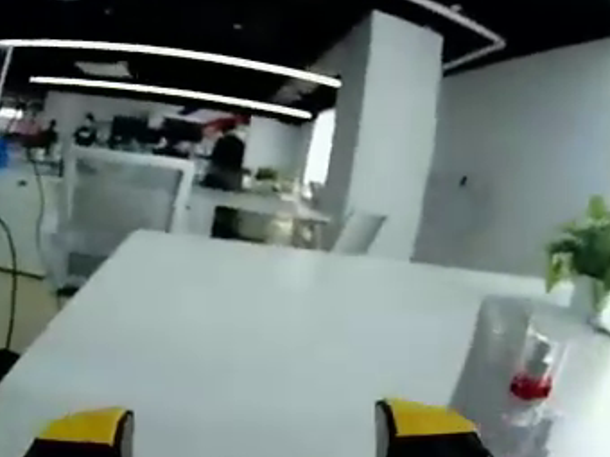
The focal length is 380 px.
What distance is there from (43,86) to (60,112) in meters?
0.519

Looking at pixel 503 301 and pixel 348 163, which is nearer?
pixel 503 301

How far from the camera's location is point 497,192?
3.173 metres

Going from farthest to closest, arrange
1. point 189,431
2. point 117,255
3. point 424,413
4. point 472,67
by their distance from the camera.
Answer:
point 472,67, point 117,255, point 189,431, point 424,413

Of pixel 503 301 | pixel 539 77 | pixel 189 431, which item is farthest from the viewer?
pixel 539 77

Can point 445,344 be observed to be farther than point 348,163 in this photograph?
No

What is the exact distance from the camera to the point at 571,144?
2.448m

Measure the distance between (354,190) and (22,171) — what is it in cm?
259.4

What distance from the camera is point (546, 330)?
2.536 feet

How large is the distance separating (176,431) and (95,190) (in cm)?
103.5

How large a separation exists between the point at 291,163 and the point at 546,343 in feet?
16.417

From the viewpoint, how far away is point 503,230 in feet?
9.977

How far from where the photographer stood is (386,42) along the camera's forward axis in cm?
299.8

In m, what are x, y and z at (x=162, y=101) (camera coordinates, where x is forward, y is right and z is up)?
(4.826, -1.946, 1.789)

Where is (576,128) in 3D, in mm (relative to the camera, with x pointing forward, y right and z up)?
(2397, 2200, 788)

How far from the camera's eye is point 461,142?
3749 mm

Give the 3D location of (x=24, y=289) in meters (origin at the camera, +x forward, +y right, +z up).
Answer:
(1.999, -1.843, -0.408)

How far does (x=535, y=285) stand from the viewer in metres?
1.387

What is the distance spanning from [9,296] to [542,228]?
3.880 meters

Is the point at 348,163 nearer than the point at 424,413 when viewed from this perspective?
No

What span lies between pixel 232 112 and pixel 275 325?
4.875 m

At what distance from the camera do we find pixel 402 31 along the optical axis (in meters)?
3.024

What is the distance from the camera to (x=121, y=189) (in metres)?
1.136
